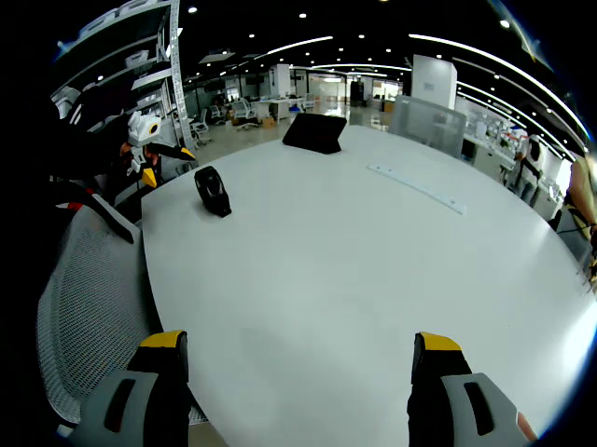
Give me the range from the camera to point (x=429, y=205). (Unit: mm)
Roughly 363 millimetres.
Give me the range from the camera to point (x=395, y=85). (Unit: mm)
Roughly 3691 millimetres.
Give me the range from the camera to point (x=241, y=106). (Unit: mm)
Roughly 3979 millimetres.
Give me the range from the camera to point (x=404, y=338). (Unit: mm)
Roughly 180 millimetres.
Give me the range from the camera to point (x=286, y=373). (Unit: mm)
Roughly 163 millimetres.
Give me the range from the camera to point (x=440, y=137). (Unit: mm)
Roughly 799 millimetres.
